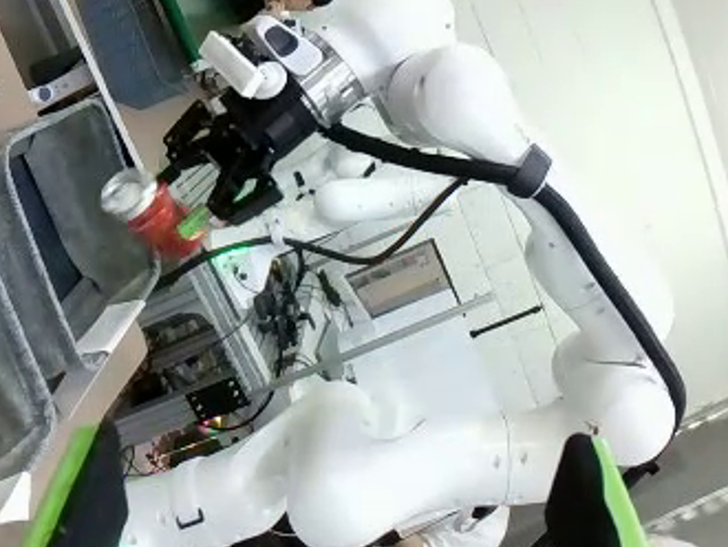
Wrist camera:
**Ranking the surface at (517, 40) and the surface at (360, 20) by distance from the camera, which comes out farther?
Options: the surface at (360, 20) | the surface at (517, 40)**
the surface at (517, 40)

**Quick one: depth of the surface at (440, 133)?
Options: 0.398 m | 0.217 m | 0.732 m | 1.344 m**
0.732 m

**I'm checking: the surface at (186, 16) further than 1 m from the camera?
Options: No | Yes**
Yes

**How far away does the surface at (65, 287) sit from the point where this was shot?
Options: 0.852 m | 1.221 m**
0.852 m

